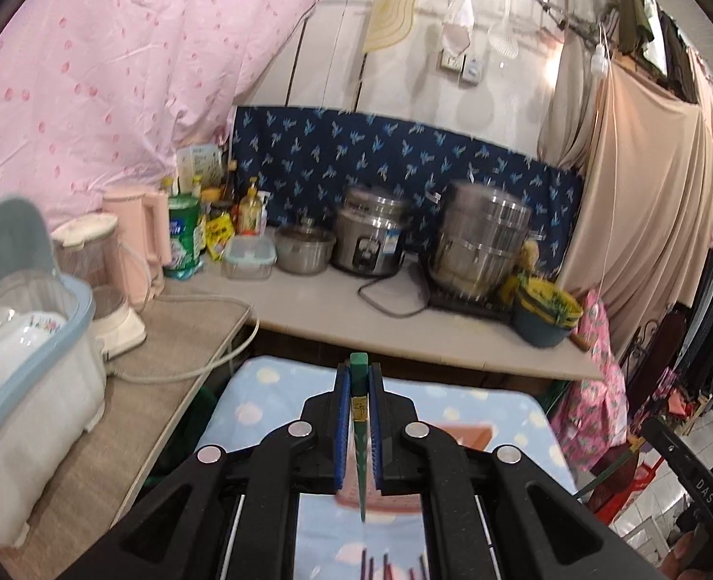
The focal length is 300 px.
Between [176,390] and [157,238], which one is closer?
[176,390]

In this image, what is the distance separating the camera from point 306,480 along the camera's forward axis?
0.06 meters

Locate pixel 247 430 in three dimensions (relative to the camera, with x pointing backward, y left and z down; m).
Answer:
(-0.425, 0.179, 0.229)

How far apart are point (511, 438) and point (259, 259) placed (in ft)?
2.44

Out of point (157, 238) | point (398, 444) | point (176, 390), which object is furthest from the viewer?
point (157, 238)

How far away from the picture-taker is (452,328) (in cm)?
77.7

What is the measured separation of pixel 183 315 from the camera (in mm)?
550

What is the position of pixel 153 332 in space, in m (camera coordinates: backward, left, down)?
(-0.479, 0.399, 0.083)

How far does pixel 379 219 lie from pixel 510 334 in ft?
1.72

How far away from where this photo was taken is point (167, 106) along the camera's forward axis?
1.996 feet

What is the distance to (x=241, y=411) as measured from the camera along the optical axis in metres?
0.46

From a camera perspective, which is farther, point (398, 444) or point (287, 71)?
point (287, 71)

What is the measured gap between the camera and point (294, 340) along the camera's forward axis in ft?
2.40

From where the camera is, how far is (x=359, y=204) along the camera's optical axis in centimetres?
85.0

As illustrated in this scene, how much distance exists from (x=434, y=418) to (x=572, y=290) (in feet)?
3.10

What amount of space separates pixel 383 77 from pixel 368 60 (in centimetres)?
9.8

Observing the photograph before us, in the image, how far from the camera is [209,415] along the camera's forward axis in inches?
24.85

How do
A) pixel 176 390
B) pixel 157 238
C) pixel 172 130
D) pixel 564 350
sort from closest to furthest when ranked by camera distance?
pixel 176 390 → pixel 157 238 → pixel 172 130 → pixel 564 350

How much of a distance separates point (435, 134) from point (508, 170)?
32.1 centimetres

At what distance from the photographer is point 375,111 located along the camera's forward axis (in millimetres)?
1034

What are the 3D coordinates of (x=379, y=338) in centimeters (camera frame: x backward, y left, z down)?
(-67.5, -5.3, 11.2)

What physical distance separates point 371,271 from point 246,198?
502mm
